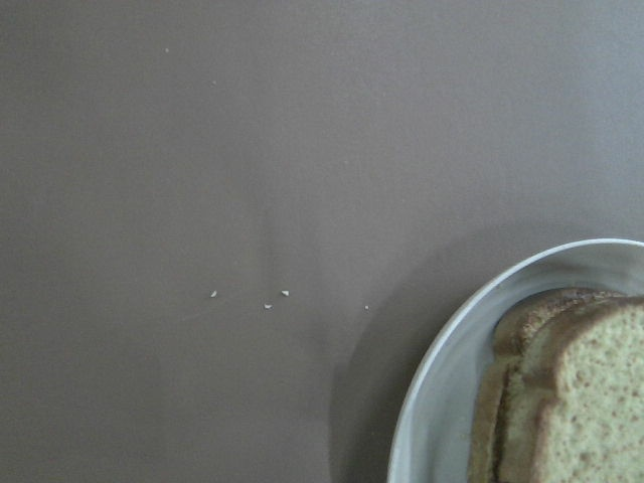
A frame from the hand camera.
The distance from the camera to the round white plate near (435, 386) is 17.7 cm.
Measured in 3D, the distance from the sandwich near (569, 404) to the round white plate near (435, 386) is 4.6 cm.
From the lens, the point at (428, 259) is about 19.3 cm away.
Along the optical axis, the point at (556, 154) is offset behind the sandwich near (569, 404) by 6.4 cm.
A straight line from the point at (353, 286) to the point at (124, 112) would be 10.6 cm long.
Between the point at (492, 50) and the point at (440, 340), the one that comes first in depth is the point at (440, 340).
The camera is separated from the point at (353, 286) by 18.4 cm.
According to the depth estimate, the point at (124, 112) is 16.5 cm from the camera.
